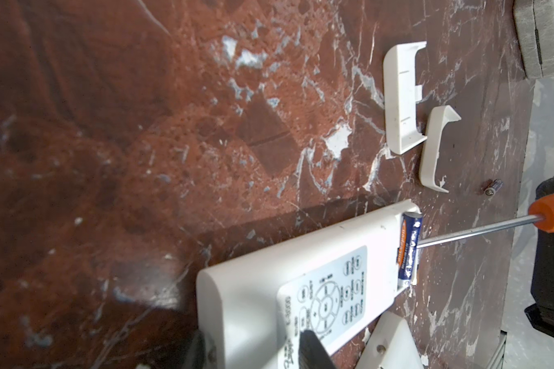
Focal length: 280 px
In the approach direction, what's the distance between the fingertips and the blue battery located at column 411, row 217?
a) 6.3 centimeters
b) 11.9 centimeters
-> a
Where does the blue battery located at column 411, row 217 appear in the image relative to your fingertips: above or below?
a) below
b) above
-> b
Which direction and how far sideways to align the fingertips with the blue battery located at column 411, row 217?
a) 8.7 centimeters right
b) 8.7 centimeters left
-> a
